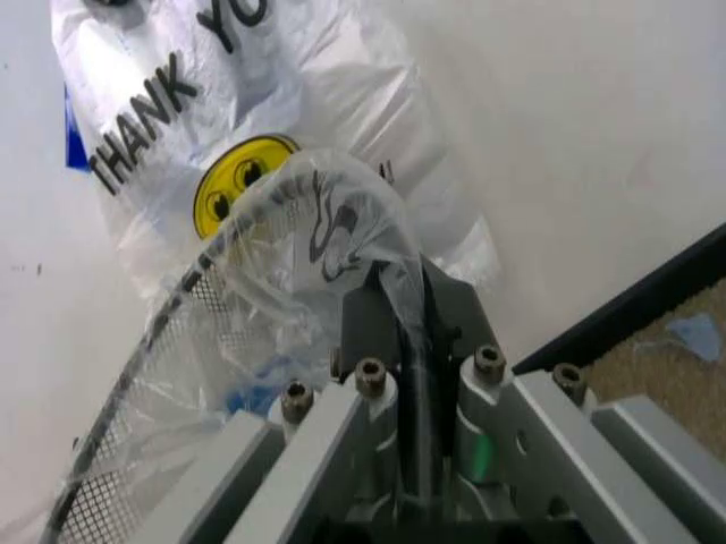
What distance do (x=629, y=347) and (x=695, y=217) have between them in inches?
5.04

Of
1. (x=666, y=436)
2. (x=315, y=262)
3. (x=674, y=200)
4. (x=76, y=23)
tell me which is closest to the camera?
(x=666, y=436)

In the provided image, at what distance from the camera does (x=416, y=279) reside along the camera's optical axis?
11.8cm

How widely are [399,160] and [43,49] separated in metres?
0.307

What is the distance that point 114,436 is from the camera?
0.639 feet

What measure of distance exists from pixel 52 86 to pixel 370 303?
36.2 centimetres

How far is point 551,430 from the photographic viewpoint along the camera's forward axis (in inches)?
2.70

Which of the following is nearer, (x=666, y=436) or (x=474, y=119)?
(x=666, y=436)

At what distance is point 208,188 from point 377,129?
0.475 ft

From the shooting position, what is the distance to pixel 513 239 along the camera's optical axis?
0.397m

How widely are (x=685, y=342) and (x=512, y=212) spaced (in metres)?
0.230

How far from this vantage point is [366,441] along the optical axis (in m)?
0.082

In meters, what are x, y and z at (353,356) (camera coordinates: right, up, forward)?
(-0.002, -0.016, 0.096)

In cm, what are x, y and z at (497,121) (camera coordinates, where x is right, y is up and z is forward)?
(13.2, 11.0, 35.1)

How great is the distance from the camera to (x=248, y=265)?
0.611 ft

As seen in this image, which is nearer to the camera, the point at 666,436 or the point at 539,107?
the point at 666,436

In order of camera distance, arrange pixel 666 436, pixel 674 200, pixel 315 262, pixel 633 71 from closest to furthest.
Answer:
pixel 666 436
pixel 315 262
pixel 633 71
pixel 674 200

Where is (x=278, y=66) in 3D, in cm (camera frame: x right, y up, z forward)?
(-6.1, 11.8, 27.7)

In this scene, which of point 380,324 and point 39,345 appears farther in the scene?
point 39,345

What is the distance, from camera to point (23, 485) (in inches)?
19.23

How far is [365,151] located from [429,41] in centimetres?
9.9

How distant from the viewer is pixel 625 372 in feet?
1.402

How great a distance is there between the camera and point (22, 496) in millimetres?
497
